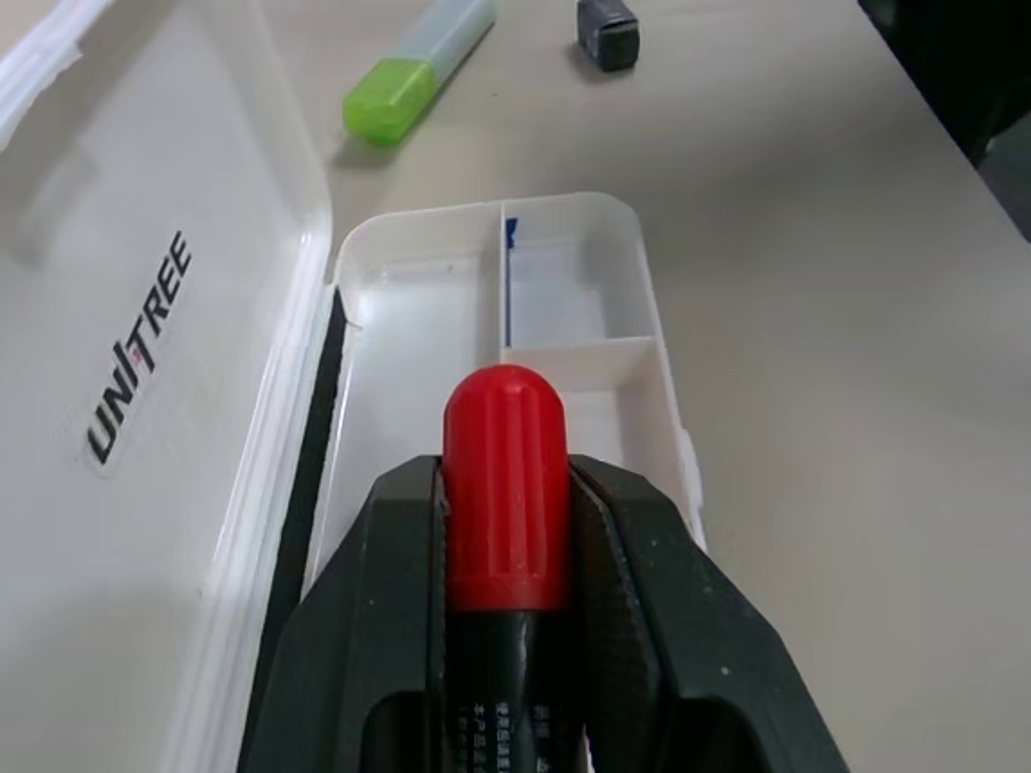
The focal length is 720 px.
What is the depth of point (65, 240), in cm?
10.0
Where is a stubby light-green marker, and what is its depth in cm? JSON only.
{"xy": [395, 90], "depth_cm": 24.5}
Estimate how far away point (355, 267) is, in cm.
20.0
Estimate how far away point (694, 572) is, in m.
0.068
